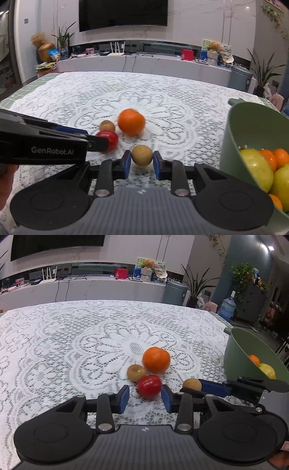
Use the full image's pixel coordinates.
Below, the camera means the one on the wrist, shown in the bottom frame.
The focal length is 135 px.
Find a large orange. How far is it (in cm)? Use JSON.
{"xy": [156, 359], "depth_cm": 19.7}
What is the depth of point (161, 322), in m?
0.380
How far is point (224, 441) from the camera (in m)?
0.044
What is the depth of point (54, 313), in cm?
31.7
